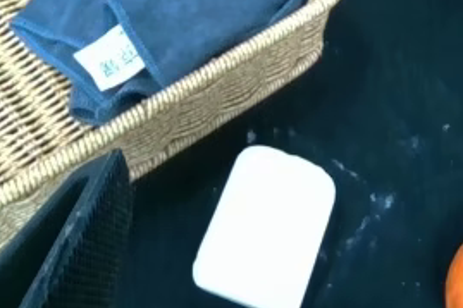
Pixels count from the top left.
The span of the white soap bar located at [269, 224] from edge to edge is 5.9 centimetres.
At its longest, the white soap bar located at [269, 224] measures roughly 8.5 centimetres.
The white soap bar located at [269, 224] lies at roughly 29.7 centimetres from the camera.
